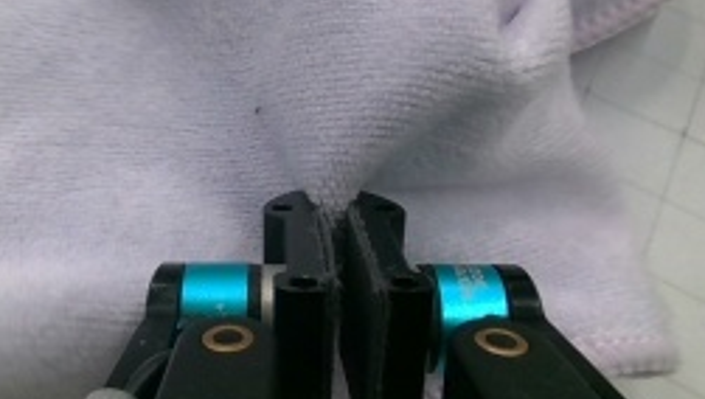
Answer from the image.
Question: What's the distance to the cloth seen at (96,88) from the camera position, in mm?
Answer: 119 millimeters.

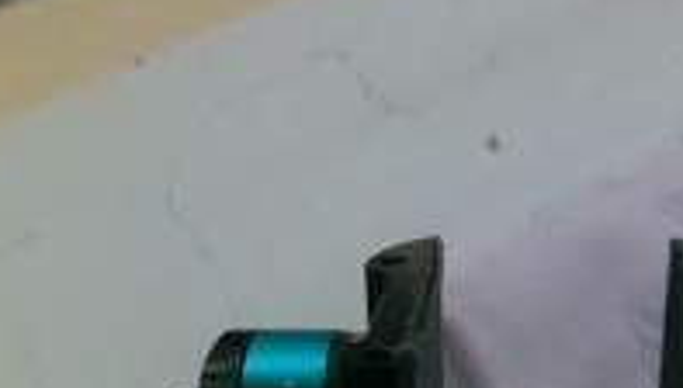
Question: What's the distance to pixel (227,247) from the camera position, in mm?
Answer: 227 millimeters.

